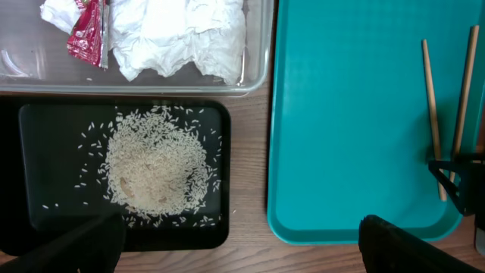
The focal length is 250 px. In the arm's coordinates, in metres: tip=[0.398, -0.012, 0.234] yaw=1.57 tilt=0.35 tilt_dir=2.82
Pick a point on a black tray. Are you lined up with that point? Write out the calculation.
Black tray: pixel (57, 117)
Where the gripper would land: (222, 140)
Error right in the picture ≈ -0.205 m
Error up in the picture ≈ 0.029 m
Picture right, in the arm's axes = (cos(yaw), sin(yaw)) = (cos(1.57), sin(1.57)) = (0.001, 1.000)
Picture up, in the arm's axes = (-sin(yaw), cos(yaw)) = (-1.000, 0.001)
Move = error right × picture right + error up × picture up = -0.205 × (0.001, 1.000) + 0.029 × (-1.000, 0.001) = (-0.029, -0.205) m
Goal = tip + move = (0.398, -0.012) + (-0.029, -0.205) = (0.369, -0.217) m
Length of the move = √((-0.029)² + (-0.205)²) = 0.207 m
Lined up (within 0.02 m)? 0.207 ≥ 0.02, so no
